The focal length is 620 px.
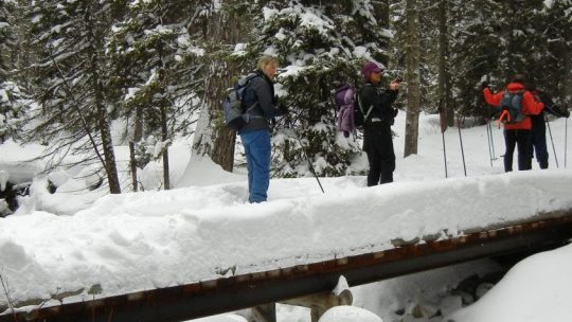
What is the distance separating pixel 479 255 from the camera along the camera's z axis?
8487mm

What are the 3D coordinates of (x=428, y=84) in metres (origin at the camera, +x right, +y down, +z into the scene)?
(5.09, -2.74, 23.29)

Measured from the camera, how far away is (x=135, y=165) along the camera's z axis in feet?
47.7

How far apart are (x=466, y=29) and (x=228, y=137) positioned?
1324cm

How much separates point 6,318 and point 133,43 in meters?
9.61

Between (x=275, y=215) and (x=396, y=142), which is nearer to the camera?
(x=275, y=215)

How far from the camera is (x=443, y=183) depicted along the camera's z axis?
7896 millimetres

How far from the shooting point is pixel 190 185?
411 inches

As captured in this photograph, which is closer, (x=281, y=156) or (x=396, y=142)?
(x=281, y=156)

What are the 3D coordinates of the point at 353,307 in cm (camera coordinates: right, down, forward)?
(74, 163, 690)

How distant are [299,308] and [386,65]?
19.2ft

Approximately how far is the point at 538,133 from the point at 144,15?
8.54 meters

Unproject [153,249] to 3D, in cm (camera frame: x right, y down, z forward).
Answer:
(-124, 82, 567)

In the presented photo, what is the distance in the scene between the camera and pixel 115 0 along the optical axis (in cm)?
1402

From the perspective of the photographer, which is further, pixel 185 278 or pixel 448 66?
pixel 448 66

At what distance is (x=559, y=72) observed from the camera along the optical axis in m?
22.3

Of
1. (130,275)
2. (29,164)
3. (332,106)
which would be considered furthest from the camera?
(29,164)

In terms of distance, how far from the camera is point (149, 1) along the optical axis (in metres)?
13.3

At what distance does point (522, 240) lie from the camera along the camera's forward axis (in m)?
8.87

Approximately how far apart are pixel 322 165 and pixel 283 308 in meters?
3.13

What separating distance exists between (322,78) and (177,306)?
6907 millimetres

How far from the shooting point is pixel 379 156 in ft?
29.2

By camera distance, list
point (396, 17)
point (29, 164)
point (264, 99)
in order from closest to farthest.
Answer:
point (264, 99)
point (29, 164)
point (396, 17)
